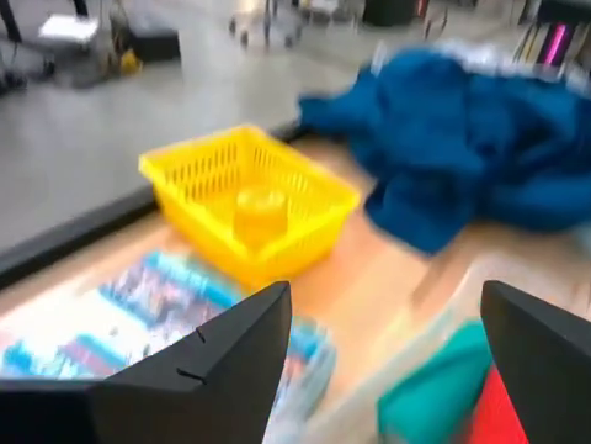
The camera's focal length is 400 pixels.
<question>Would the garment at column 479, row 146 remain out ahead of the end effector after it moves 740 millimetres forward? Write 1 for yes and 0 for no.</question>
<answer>0</answer>
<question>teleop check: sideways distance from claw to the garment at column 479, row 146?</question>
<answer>Close to 4.7 inches to the right.</answer>
